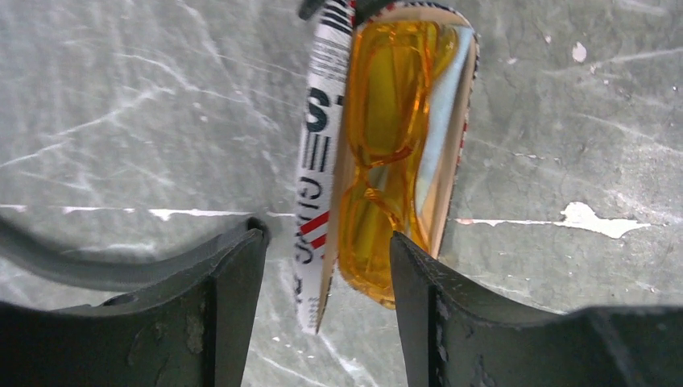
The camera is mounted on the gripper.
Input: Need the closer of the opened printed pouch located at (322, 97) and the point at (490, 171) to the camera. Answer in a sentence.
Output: In the comparison between the opened printed pouch located at (322, 97) and the point at (490, 171), the closer to the camera is the opened printed pouch located at (322, 97).
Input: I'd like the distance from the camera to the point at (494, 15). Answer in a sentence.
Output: The camera is separated from the point at (494, 15) by 17.2 cm.
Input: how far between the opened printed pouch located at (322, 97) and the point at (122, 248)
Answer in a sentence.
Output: From the opened printed pouch located at (322, 97) to the point at (122, 248) it is 27.7 cm.
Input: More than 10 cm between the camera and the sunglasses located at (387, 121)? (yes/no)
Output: yes
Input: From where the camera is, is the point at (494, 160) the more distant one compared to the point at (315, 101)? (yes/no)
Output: yes
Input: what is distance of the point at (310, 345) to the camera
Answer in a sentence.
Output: The image puts the point at (310, 345) at a depth of 25.9 cm.
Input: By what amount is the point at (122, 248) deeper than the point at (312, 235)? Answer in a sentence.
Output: The distance from the camera to the point at (122, 248) exceeds that to the point at (312, 235) by 16.7 cm.
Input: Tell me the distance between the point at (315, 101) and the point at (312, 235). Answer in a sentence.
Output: The point at (315, 101) and the point at (312, 235) are 5.4 cm apart.
